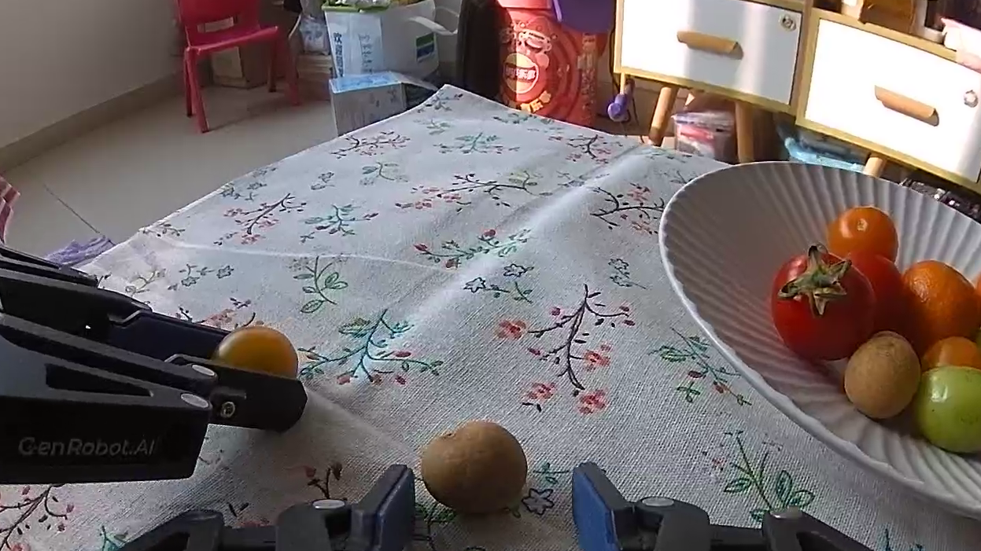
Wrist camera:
If the picture were gradually cropped from its left side, which of the small yellow-orange round fruit at (258, 348) or the brown kiwi-like fruit at (472, 465) would survive longer?
Answer:
the brown kiwi-like fruit
If a robot used the small yellow-orange round fruit at (258, 348)'s position as its estimate of where the brown kiwi-like fruit at (472, 465) is, which way would that estimate be off in the image, left or right?
Answer:
left
